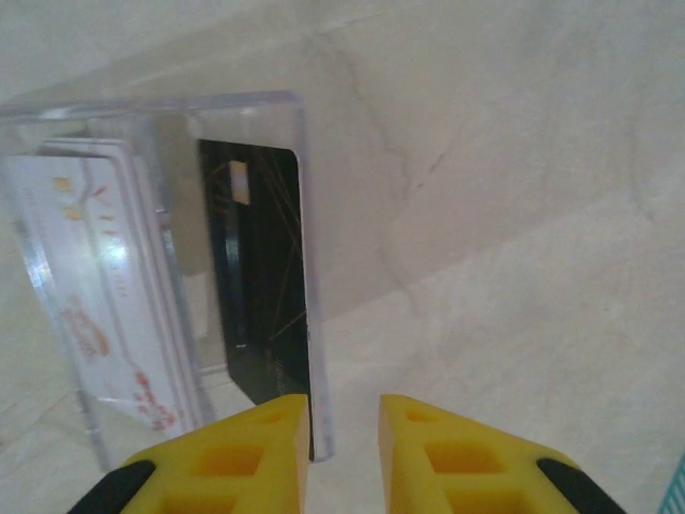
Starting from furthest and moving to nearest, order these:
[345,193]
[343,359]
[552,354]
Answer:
[552,354] > [343,359] > [345,193]

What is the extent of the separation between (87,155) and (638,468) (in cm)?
39.5

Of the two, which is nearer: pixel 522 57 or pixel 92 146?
pixel 92 146

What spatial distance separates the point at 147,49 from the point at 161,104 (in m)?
0.02

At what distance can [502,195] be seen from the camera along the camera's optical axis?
0.619 feet

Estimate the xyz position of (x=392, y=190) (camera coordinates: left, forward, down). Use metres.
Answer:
(-0.022, 0.172, -0.028)

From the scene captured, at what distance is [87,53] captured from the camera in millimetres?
126

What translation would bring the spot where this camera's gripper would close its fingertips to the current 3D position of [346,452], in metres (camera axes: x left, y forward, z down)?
(-0.003, 0.121, 0.064)

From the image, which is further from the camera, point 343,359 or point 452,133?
point 343,359

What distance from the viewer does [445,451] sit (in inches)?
2.76

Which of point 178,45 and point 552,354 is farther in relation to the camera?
point 552,354

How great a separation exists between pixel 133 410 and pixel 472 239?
152 millimetres

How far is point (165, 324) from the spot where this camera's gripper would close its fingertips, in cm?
5.2

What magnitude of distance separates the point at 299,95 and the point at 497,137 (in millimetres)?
87

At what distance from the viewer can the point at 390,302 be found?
0.19m

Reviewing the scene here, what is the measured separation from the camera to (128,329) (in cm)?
11.9

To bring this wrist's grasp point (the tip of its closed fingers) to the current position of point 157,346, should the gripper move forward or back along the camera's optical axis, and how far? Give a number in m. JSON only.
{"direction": "forward", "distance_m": 0.021}

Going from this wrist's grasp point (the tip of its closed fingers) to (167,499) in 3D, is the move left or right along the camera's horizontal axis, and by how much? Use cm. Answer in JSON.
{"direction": "left", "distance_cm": 2.5}

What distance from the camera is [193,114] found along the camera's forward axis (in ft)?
0.46

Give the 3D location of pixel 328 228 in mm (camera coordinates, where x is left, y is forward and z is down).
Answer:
(4, 169, -12)

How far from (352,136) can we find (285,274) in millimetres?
70

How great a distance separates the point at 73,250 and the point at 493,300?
179 mm

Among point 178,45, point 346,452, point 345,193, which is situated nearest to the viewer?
point 178,45

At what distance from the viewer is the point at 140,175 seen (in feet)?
0.31

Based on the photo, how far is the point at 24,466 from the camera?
0.16 metres

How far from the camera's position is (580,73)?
18.0 centimetres

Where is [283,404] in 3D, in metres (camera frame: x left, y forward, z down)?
(0.011, 0.084, 0.029)
